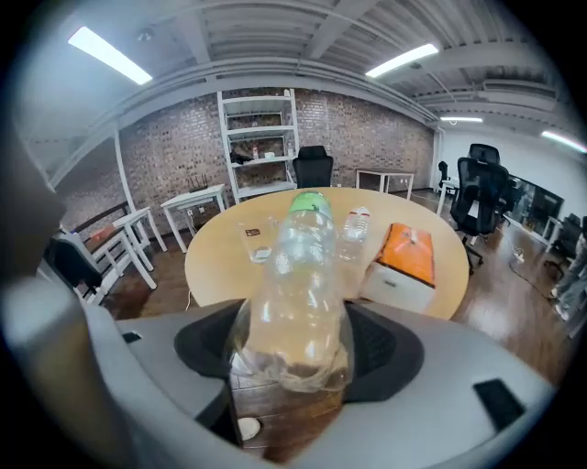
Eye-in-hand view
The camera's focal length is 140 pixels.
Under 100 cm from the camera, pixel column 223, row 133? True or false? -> False
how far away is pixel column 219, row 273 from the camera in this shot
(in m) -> 0.272 m
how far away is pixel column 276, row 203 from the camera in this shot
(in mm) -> 705 mm
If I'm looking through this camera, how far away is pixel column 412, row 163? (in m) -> 3.296 m
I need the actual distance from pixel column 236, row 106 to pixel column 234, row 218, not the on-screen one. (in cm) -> 195.8 cm
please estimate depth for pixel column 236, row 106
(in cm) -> 144.3 cm
